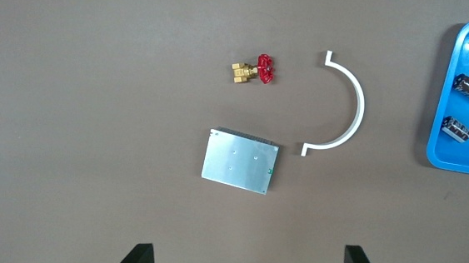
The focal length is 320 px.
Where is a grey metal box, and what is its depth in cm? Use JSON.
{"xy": [239, 160], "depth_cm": 60.6}
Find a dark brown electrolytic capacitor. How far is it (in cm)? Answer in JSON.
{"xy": [465, 85], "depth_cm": 55.9}
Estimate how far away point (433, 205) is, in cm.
63.6
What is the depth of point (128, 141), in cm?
65.5
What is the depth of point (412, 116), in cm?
60.2
